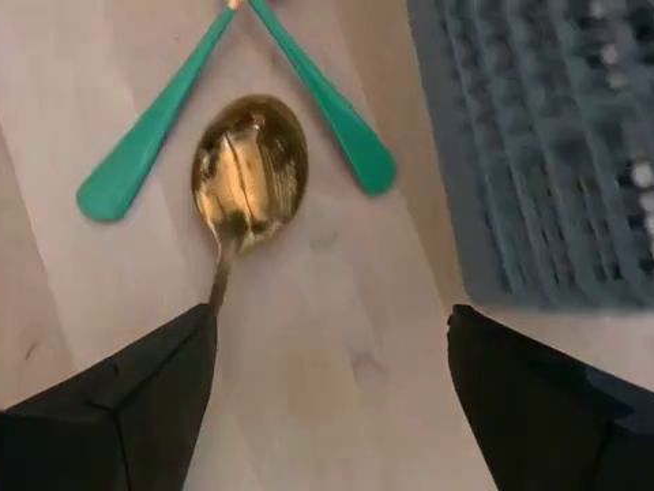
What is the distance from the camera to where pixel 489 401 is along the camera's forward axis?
3.50 inches

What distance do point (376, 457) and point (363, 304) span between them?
0.05 meters

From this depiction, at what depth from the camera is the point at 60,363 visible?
13.3 cm

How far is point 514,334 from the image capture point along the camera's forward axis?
91mm

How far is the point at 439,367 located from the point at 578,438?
105 millimetres

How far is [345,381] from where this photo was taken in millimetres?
159

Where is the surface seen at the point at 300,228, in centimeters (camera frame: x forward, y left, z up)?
(16.5, 1.0, 0.6)

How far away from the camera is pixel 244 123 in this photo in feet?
0.51

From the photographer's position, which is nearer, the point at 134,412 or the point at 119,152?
the point at 134,412

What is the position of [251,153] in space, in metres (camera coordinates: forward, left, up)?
(0.153, 0.027, 0.032)

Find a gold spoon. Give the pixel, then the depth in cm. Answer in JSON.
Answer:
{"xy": [245, 167], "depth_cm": 15.2}

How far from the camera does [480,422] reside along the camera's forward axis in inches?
3.65

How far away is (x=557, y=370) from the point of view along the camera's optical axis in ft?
0.25

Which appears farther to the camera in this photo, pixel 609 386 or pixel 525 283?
pixel 525 283

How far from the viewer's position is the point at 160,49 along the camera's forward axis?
0.530ft

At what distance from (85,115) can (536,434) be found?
0.16m

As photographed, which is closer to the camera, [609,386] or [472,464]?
[609,386]

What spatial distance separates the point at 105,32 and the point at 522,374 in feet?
0.57
